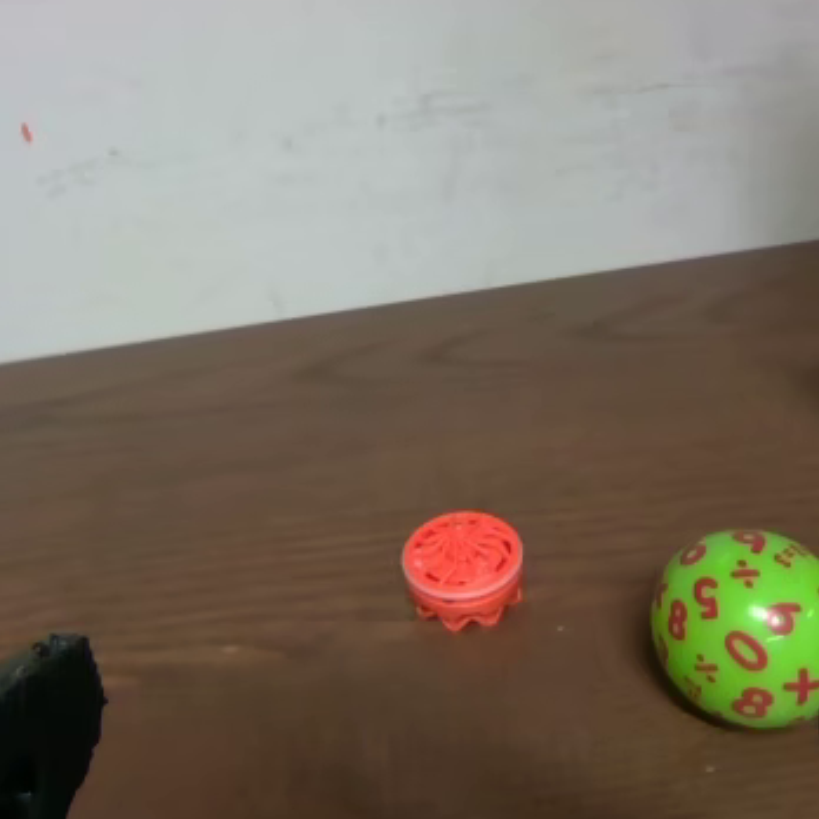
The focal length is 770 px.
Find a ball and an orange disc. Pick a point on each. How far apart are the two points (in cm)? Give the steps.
Ball: pixel (754, 617), depth ≈ 23.5 cm
Orange disc: pixel (460, 556), depth ≈ 32.1 cm
Difference in the image plane ≈ 8.9 cm
Depth difference = 32.1 − 23.5 = 8.6 cm
Straight-line distance = √(difference in the image plane² + depth difference²) = √(8.9² + 8.6²) = 12.4 cm
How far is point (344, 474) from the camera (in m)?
0.42
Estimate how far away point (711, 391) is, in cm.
45.4
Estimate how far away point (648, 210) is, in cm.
59.6
